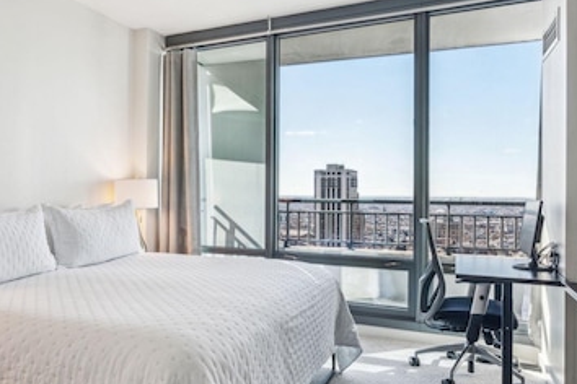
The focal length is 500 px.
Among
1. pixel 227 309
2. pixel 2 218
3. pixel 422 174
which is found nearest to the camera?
pixel 227 309

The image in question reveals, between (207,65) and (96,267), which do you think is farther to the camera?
(207,65)

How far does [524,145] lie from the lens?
3.98 metres

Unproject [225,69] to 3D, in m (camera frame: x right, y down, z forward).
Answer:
(-0.62, -1.19, 4.77)

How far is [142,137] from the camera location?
4.49 m

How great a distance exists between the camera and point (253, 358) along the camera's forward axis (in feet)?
5.98

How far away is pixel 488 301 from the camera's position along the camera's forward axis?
11.0 ft

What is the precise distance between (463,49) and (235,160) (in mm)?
2096

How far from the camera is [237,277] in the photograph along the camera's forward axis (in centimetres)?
268

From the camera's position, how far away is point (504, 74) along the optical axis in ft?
13.3

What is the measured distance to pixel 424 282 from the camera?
138 inches

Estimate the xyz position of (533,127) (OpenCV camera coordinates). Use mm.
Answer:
(1728, -465, 3942)

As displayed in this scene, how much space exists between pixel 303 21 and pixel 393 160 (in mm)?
1388

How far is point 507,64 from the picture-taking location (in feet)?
13.3

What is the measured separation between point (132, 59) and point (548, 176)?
11.3 feet

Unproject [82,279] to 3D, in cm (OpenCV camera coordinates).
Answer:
(-113, 48, 258)

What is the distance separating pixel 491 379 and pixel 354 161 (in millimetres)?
1903

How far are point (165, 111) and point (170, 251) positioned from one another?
1.35 m

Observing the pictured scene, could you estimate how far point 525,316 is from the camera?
160 inches

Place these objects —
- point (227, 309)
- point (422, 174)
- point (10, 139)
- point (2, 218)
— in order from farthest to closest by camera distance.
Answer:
point (422, 174) → point (10, 139) → point (2, 218) → point (227, 309)

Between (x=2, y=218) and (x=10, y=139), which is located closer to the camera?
(x=2, y=218)

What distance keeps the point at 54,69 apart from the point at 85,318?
248 cm
